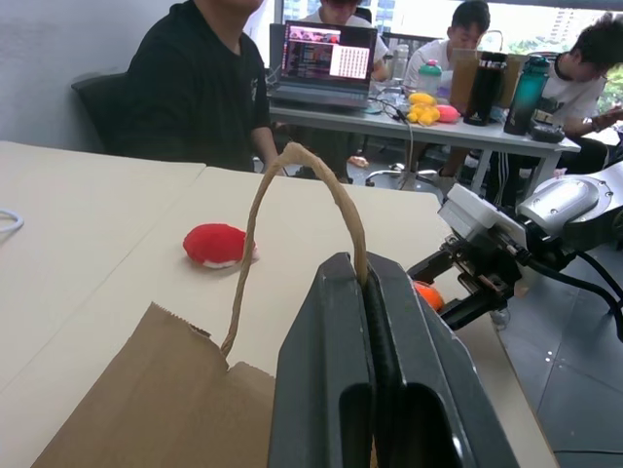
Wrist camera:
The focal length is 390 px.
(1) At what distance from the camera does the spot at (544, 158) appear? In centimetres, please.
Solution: 114.3 cm
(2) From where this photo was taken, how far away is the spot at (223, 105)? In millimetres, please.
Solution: 919 mm
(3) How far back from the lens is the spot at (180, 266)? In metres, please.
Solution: 0.456 m
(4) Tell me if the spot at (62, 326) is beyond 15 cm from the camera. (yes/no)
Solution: yes
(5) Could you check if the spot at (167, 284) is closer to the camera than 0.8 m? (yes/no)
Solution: yes
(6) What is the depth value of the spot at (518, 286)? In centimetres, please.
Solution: 30.8 cm
